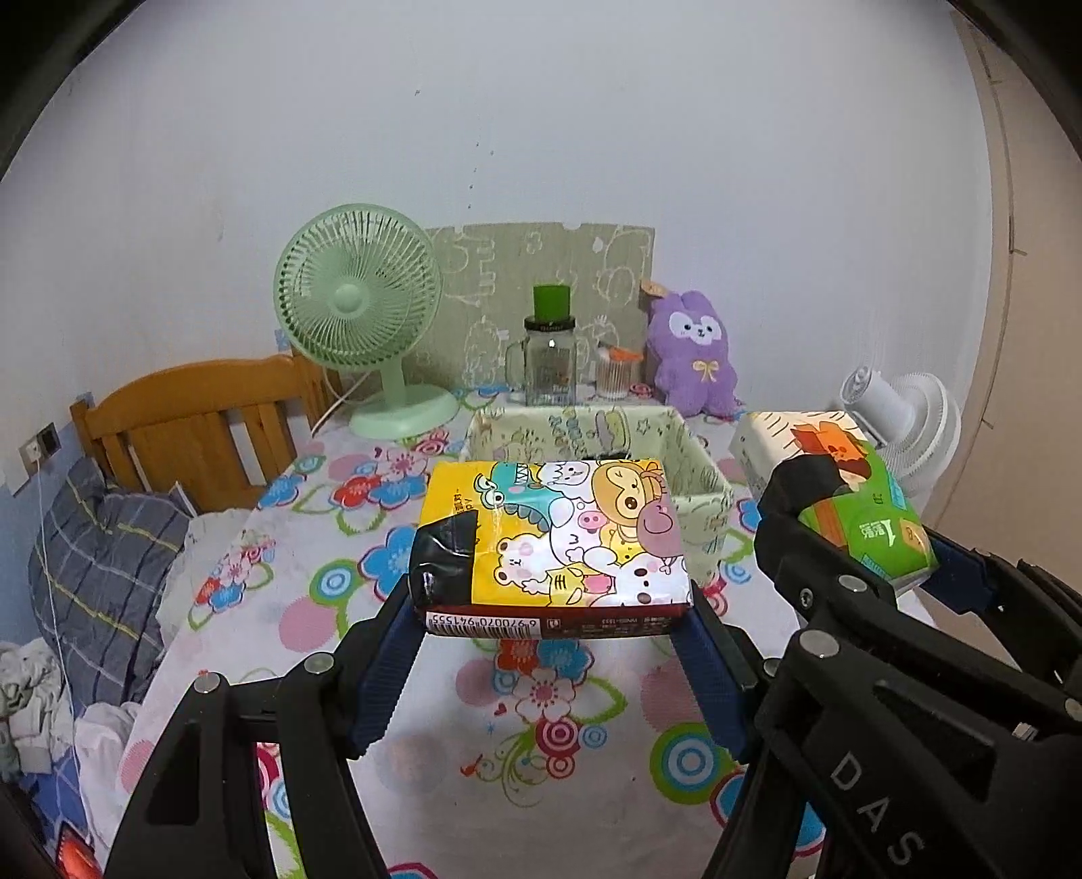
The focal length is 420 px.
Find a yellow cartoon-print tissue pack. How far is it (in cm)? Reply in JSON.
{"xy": [561, 548], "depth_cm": 10.6}
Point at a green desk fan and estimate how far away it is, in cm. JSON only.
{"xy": [358, 282], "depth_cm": 39.6}
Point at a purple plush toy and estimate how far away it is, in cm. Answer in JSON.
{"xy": [685, 337], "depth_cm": 58.4}
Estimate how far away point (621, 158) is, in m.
0.52
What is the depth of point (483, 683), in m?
0.25
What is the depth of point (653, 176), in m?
0.53
